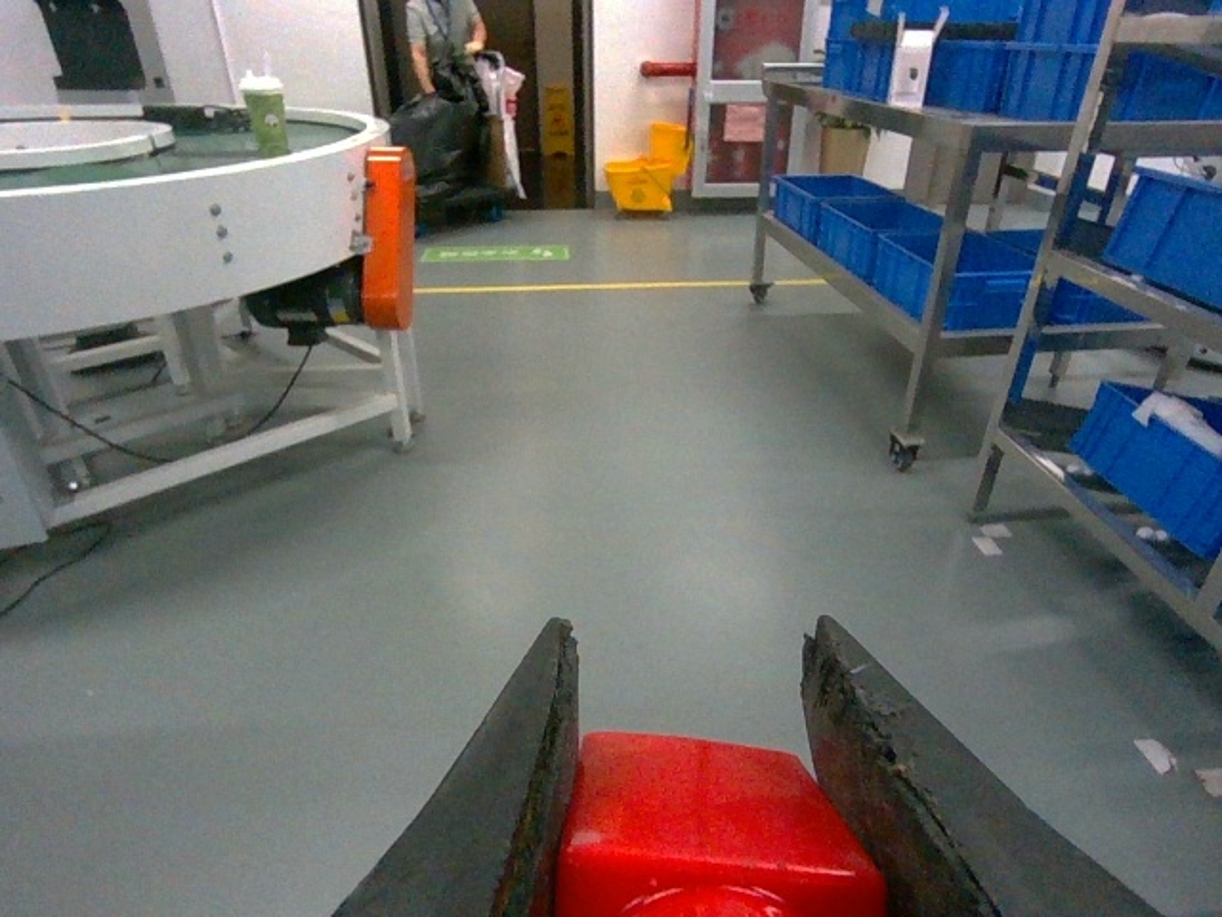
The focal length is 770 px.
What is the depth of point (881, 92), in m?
2.427
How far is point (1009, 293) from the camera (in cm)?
199.0
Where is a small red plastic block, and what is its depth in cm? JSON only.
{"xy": [684, 826], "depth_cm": 7.7}
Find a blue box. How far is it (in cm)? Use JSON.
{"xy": [1156, 467], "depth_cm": 150.9}
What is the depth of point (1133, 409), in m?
1.571
